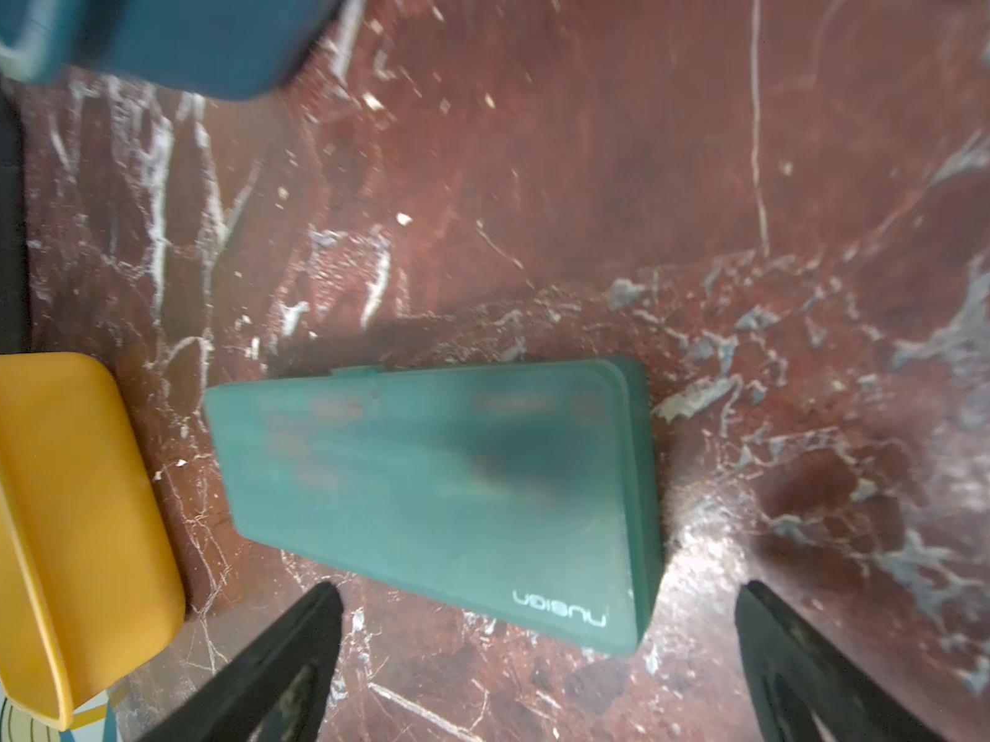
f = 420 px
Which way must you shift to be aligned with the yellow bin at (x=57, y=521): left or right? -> Left.
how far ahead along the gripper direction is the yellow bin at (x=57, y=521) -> About 13.0 centimetres.
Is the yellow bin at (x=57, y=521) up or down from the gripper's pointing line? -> Down.
